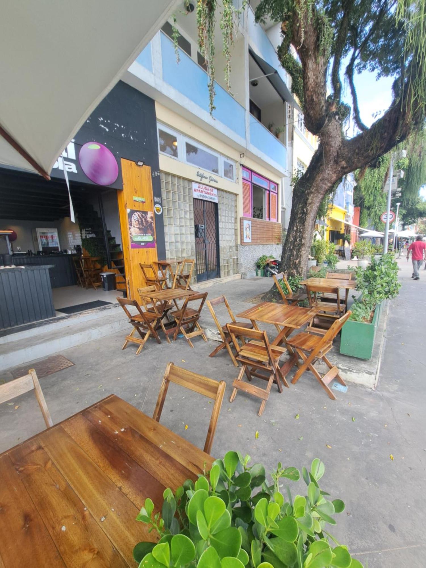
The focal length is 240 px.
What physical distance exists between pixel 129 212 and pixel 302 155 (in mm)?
13521

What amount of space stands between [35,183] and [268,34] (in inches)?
437

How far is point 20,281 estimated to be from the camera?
3.89 m

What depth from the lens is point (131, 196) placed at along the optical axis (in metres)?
5.29

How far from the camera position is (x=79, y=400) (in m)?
2.54

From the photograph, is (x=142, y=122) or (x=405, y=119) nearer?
(x=405, y=119)

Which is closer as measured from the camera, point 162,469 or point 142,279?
point 162,469

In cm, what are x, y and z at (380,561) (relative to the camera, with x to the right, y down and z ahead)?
(87, 143, 124)

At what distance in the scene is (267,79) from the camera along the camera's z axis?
33.0ft

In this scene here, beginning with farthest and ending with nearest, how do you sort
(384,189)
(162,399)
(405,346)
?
(384,189) → (405,346) → (162,399)

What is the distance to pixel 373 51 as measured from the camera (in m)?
5.47

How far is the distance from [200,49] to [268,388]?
12.2 feet

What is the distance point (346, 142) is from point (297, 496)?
622 cm

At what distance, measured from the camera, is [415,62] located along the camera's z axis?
12.5 feet

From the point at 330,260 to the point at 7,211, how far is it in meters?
13.3

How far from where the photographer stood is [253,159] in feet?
32.6

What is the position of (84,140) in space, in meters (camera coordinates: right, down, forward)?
(-2.36, -2.64, 4.39)

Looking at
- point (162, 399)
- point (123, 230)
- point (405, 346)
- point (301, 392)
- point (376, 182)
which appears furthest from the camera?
point (376, 182)

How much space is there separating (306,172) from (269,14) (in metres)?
5.49

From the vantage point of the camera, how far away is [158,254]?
605cm

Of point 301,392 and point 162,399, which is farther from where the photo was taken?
point 301,392

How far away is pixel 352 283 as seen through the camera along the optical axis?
170 inches

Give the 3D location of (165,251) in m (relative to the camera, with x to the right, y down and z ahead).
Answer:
(-1.23, -0.86, 6.28)
